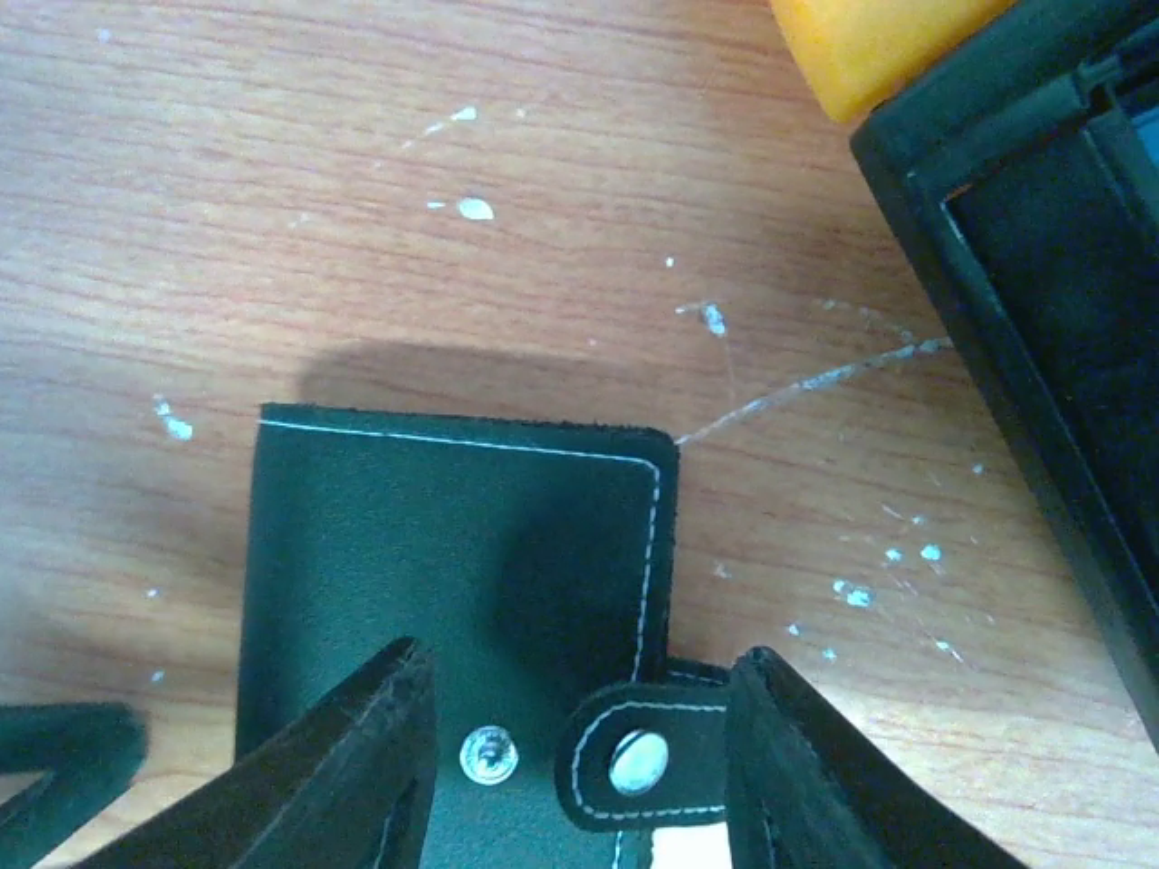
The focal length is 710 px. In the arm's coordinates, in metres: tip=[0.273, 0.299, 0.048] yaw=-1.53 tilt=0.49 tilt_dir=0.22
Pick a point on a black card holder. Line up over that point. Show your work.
Black card holder: pixel (509, 544)
Going straight down, the gripper lands at: (599, 638)
Gap right in the picture ≈ -0.013 m
Gap up in the picture ≈ 0.016 m
Picture right, in the arm's axes = (cos(yaw), sin(yaw)) = (cos(-1.53), sin(-1.53)) = (0.041, -0.999)
Picture up, in the arm's axes = (-sin(yaw), cos(yaw)) = (0.999, 0.041)
Move = gap right × picture right + gap up × picture up = -0.013 × (0.041, -0.999) + 0.016 × (0.999, 0.041) = (0.015, 0.014) m
Target = tip + move = (0.273, 0.299) + (0.015, 0.014) = (0.288, 0.313) m
Length of the move = √(0.015² + 0.014²) = 0.021 m
Lined up before the move (within 0.02 m)? 0.021 ≥ 0.02, so no
